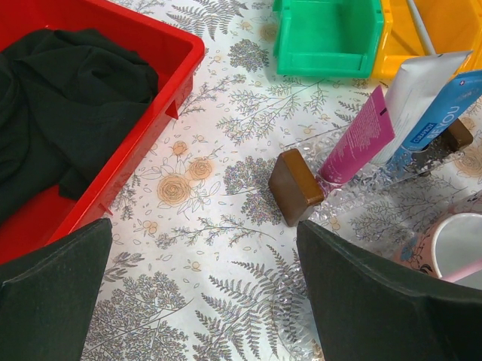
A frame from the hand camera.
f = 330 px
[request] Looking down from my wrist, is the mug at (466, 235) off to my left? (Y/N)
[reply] N
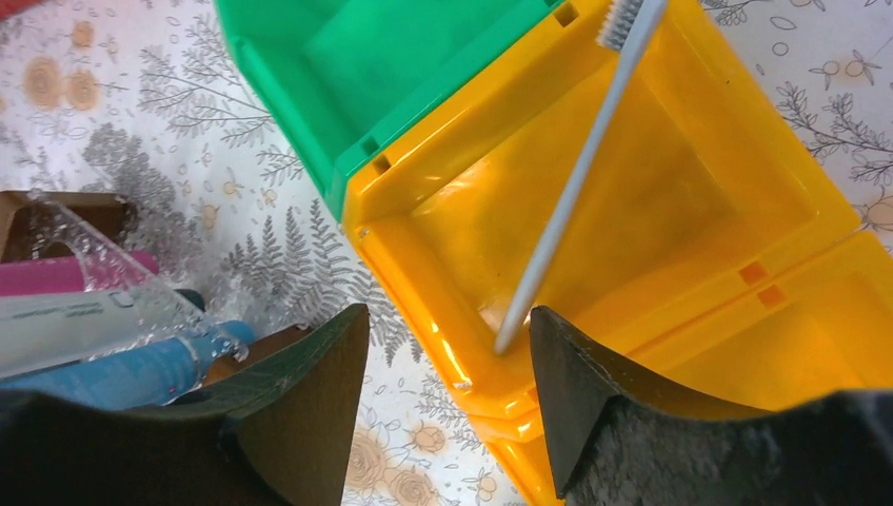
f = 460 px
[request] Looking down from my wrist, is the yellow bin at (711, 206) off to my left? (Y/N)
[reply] N
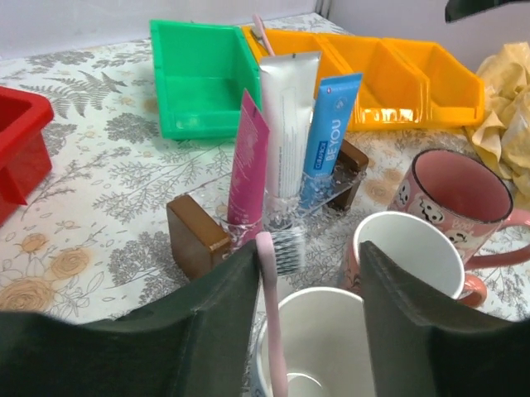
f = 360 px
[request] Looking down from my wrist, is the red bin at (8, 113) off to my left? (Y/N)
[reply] Y
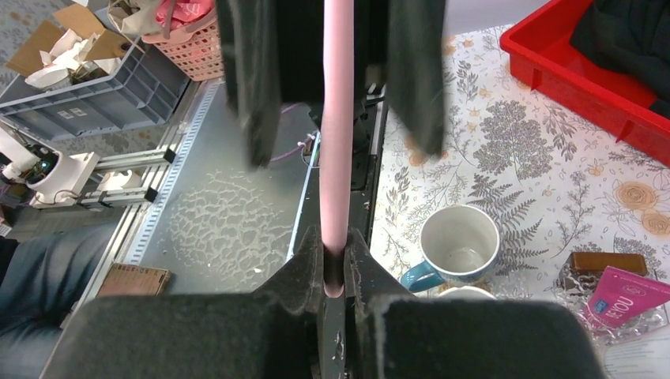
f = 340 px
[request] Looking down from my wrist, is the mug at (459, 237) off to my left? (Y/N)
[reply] N
